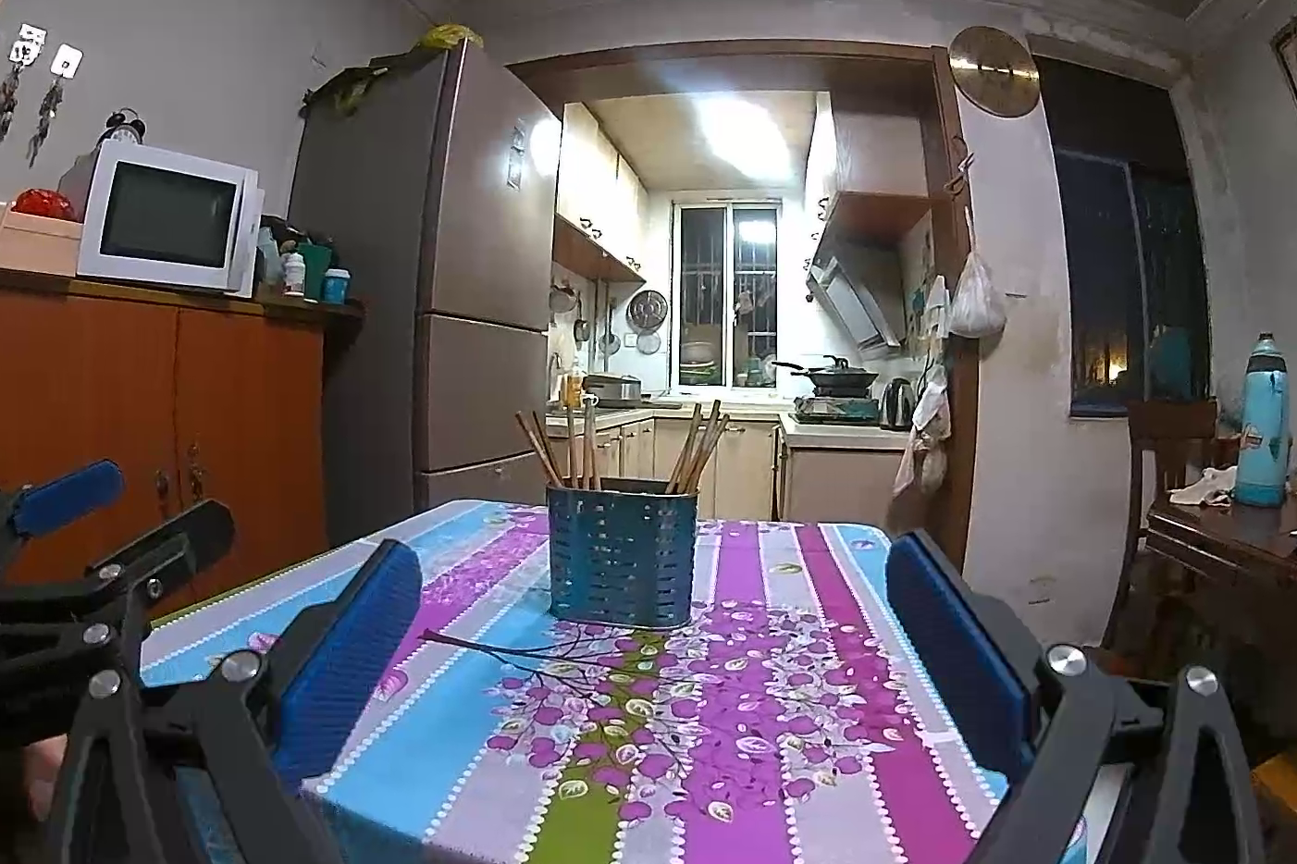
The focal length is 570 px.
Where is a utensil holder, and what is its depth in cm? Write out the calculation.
Pixel: (617, 544)
Edge pixels: (549, 553), (692, 553)
Apparent size = 692 - 549 = 143 px
Physical size ≈ 14.0 cm
Distance = focal length × physical size / apparent size = 570 × 14.0 / 143 = 55.8 cm
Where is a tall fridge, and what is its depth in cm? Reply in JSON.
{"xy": [432, 198], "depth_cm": 114.7}
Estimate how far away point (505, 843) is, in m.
0.223
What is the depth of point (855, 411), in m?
2.363
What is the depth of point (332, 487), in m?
1.225
